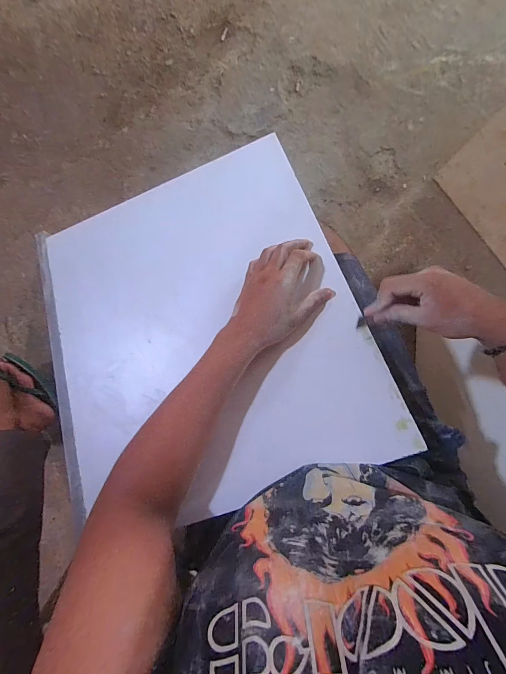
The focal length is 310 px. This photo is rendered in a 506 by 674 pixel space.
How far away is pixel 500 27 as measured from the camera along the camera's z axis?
1.057 meters

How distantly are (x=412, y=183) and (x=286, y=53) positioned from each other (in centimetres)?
64.8

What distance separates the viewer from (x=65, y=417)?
0.481 metres

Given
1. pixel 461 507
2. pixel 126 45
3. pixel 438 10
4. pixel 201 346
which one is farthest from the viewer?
pixel 126 45

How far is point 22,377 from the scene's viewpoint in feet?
3.312

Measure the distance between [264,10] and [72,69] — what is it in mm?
767

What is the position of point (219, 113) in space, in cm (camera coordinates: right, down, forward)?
(-12.2, -80.3, 108.8)

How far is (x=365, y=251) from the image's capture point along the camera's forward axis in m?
1.046

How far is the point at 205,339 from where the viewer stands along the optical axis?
46.4 cm

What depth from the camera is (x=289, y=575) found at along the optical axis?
0.261 metres

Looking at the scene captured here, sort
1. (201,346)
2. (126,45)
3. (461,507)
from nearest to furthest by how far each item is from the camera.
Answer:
(461,507) < (201,346) < (126,45)

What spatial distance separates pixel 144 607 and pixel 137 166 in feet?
4.109

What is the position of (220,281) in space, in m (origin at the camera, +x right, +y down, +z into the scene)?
(-0.054, -0.089, 0.487)

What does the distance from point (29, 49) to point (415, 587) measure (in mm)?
1943

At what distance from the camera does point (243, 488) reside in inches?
15.92

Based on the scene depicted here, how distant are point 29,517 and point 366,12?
1.931m

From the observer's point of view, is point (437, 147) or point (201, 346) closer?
point (201, 346)

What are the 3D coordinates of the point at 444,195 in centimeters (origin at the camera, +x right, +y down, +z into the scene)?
(63.2, -47.2, 102.2)

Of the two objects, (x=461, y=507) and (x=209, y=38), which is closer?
(x=461, y=507)

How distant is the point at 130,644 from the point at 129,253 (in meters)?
0.510

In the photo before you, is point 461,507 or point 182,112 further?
point 182,112

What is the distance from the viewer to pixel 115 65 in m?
1.167

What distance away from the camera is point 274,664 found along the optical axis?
0.660 feet
